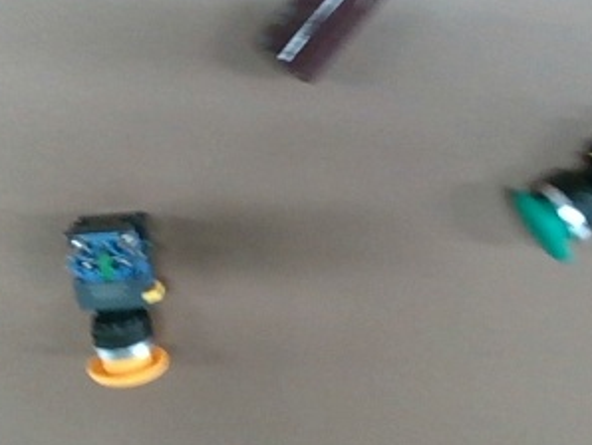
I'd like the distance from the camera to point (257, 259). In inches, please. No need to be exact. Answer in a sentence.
Seen from the camera, point (257, 259) lies at a depth of 15 in.
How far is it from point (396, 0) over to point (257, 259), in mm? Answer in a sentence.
Taking depth into account, point (396, 0) and point (257, 259) are 139 mm apart.
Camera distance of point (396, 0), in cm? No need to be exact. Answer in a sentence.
Relative to the camera, point (396, 0) sits at a depth of 34 cm.
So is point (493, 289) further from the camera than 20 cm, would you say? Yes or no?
Yes
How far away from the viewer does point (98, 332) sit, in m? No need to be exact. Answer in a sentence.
In this image, the depth of point (98, 332) is roughly 0.36 m.
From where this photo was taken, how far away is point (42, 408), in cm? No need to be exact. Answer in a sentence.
The camera is separated from point (42, 408) by 41 cm.
